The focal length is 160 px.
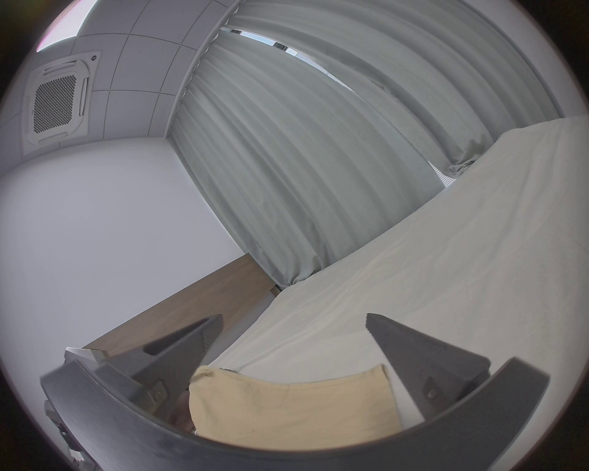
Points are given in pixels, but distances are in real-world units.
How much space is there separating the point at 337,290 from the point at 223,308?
83.1 cm

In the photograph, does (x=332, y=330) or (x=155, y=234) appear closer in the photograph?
(x=332, y=330)

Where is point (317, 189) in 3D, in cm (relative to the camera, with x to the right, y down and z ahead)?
(15.2, -30.3, 100.1)

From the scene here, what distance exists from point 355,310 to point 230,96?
1.72 m

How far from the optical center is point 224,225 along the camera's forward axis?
148.2cm

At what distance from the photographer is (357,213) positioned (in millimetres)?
922

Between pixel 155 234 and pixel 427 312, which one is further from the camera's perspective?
pixel 155 234

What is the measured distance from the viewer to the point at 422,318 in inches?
8.68

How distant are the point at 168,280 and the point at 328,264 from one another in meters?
1.17

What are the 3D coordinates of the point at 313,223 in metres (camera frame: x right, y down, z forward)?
(0.135, -0.090, 1.133)

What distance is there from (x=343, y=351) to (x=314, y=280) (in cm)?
73.3

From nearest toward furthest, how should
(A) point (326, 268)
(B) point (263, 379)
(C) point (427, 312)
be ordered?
(C) point (427, 312) < (B) point (263, 379) < (A) point (326, 268)

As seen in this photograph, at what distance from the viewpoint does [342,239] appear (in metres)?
1.03

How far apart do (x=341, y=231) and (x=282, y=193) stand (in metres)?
0.50

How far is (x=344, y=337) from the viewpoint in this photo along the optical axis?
13.29 inches

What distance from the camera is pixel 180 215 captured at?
1284 millimetres

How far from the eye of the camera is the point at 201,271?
3.729 feet

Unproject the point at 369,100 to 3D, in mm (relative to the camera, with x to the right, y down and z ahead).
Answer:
(410, -741, 654)

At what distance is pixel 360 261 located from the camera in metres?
0.73

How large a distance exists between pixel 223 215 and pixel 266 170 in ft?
2.02

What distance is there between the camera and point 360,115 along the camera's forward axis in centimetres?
71.3

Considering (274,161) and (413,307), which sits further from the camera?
(274,161)

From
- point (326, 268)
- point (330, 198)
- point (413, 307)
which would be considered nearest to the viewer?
point (413, 307)
